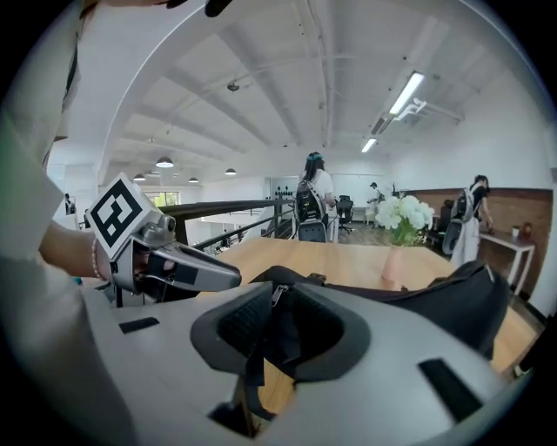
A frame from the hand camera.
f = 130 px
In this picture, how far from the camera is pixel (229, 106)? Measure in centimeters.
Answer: Estimated at 296.1 centimeters.
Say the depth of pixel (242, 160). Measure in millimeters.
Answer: Depth: 5954 millimeters.
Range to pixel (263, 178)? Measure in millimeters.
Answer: 5910 millimeters.
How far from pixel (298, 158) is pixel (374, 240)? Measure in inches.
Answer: approx 182.1 inches
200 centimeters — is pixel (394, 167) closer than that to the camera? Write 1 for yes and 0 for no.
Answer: 0
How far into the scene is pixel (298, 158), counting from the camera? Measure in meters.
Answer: Estimated at 5.654 meters.
